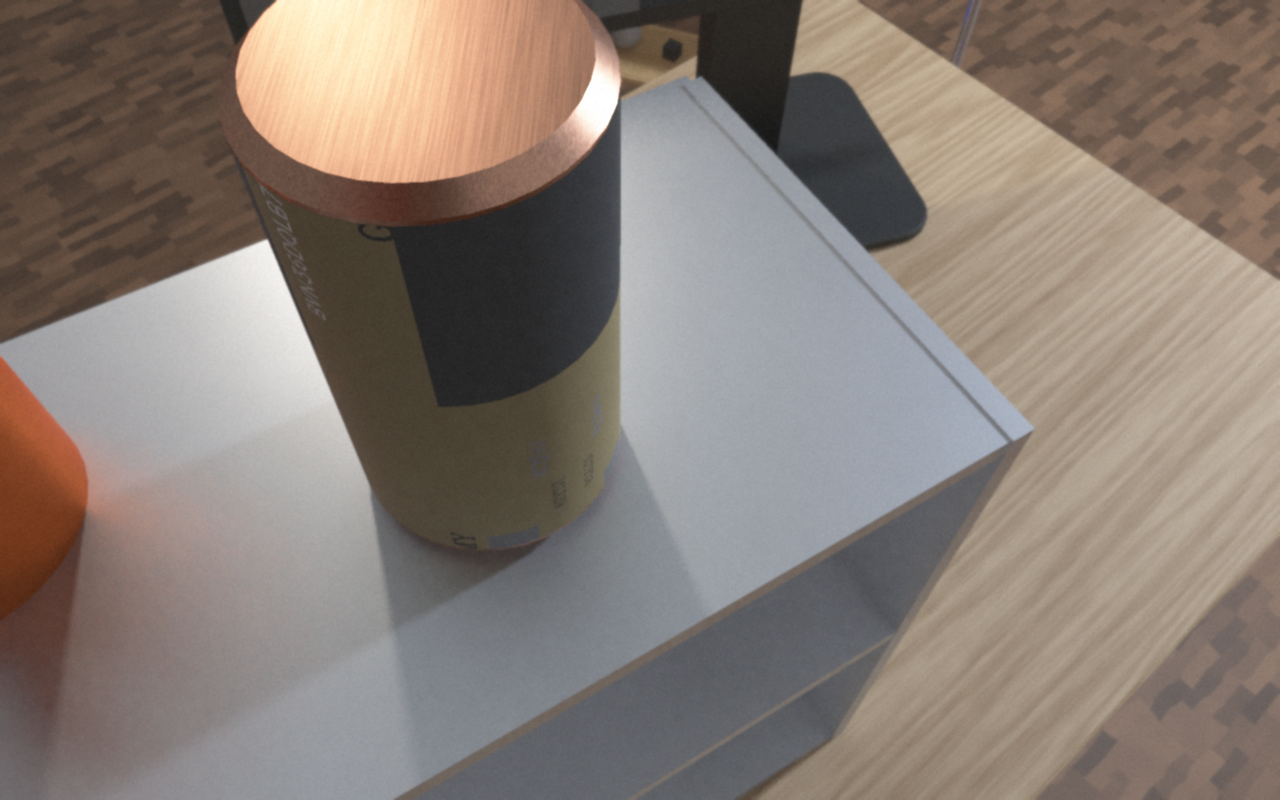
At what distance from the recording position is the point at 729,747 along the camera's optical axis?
501mm

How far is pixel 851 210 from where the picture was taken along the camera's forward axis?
2.278 feet

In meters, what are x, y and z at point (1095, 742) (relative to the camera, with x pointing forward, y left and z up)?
(1.186, -0.521, -0.392)

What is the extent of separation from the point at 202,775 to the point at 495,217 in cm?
14.6

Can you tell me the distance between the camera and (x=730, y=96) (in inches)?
26.01

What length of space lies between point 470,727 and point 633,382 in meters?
0.100

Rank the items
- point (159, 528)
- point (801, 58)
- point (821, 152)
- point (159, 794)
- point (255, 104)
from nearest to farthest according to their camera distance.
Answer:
point (255, 104) → point (159, 794) → point (159, 528) → point (821, 152) → point (801, 58)

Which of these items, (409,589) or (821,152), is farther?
(821,152)

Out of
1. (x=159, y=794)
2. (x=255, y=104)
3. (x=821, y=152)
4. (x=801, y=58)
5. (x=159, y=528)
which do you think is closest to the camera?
(x=255, y=104)

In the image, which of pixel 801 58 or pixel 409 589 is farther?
pixel 801 58

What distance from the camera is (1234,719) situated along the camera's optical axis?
120.3 centimetres

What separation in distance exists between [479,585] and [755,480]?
0.243 feet

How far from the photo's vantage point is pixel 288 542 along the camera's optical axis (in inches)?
10.00

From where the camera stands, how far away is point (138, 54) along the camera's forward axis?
181.7 cm

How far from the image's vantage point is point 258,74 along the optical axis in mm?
166

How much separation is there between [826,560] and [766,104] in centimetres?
37.3

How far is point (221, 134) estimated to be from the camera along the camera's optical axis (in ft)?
5.611

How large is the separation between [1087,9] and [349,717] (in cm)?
208.4

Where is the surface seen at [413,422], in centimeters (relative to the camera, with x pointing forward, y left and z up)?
(20.2, 4.4, -0.4)

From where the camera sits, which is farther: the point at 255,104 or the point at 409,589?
the point at 409,589

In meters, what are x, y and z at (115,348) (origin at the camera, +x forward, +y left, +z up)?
(0.285, 0.144, 0.014)

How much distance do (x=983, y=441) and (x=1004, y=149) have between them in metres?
0.535

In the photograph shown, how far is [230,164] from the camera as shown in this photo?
167.2 centimetres
